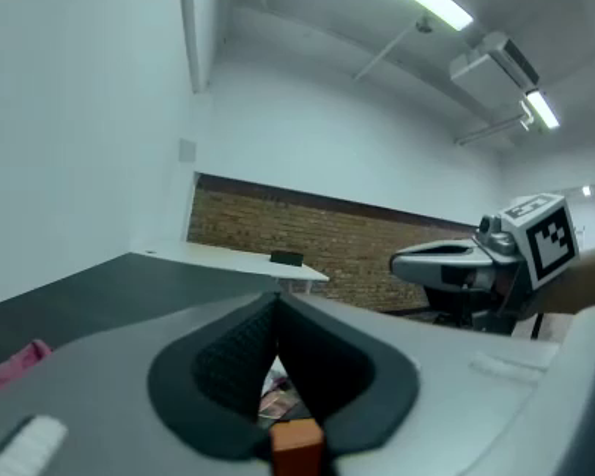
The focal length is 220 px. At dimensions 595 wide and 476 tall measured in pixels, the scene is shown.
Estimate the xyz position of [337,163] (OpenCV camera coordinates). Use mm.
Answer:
(418, -740, 2132)

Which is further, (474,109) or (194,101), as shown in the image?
(474,109)

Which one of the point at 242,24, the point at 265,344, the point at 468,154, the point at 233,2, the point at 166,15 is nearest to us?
the point at 265,344

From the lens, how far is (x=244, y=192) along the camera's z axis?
6.504 feet

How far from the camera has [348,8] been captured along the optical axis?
1335 mm

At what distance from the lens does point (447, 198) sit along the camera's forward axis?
2.723 m

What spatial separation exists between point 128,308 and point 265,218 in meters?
1.641

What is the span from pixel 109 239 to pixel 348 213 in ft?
6.901

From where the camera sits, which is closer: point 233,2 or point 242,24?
point 233,2

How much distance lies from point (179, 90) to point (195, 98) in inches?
18.53

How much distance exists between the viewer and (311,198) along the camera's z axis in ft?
7.233

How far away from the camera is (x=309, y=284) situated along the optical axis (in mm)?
1383

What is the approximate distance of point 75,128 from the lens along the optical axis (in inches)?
14.55

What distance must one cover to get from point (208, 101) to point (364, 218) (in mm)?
1984

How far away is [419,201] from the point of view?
254.5 centimetres

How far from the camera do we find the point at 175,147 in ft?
4.606

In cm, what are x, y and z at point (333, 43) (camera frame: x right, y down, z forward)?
(42.0, -192.4, 168.5)

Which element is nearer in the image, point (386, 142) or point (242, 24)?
point (242, 24)

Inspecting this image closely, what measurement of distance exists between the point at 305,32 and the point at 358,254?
2.382 m

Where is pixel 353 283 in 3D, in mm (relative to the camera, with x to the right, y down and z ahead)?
(618, 508, 2468)

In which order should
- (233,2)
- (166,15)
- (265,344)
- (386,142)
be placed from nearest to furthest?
1. (265,344)
2. (166,15)
3. (233,2)
4. (386,142)

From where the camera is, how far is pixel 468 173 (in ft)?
9.427

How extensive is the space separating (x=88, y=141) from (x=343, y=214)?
2.196 m
